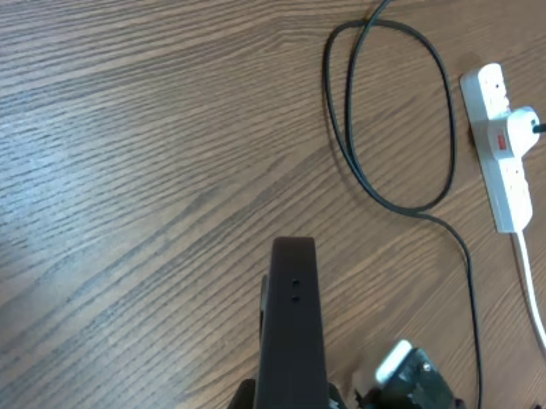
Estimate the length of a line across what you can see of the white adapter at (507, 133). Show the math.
True span ≈ 20.6 cm
Edge pixels: (490, 65), (529, 221)
Span in pixels = √((529 - 490)² + (221 - 65)²) = 161 px
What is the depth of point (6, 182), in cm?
24.2
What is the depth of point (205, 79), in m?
0.317
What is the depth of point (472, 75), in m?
0.506
